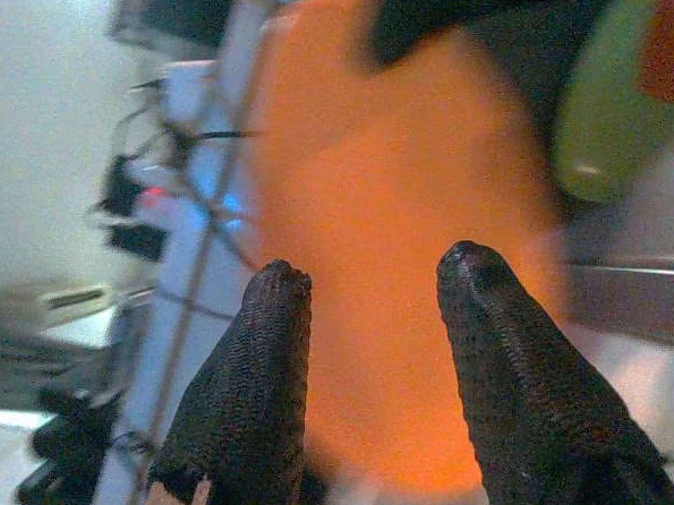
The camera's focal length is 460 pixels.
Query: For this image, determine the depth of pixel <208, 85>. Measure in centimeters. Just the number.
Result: 50.3
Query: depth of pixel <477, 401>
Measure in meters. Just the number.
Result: 0.077
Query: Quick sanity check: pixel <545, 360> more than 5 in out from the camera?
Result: no
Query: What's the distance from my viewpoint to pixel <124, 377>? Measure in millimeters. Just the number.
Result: 504
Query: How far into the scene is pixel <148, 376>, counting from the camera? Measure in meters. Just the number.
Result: 0.516
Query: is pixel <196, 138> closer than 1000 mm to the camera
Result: yes
